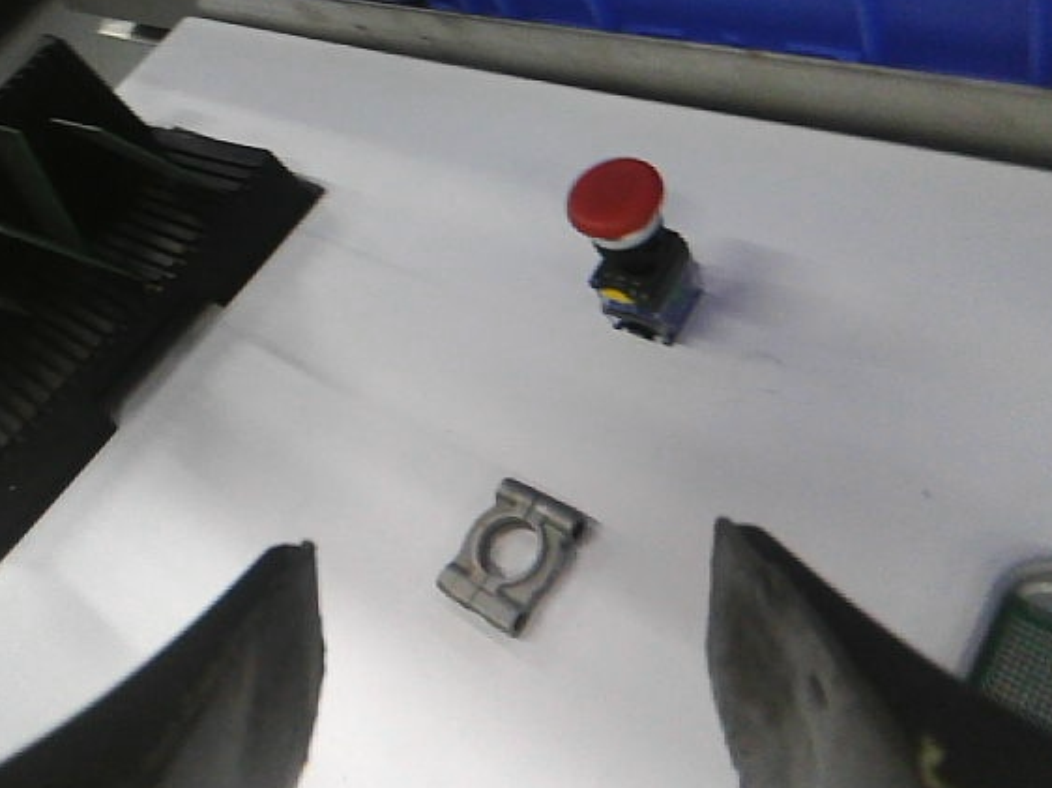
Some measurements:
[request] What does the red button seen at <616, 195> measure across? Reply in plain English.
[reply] About 3.7 centimeters across.
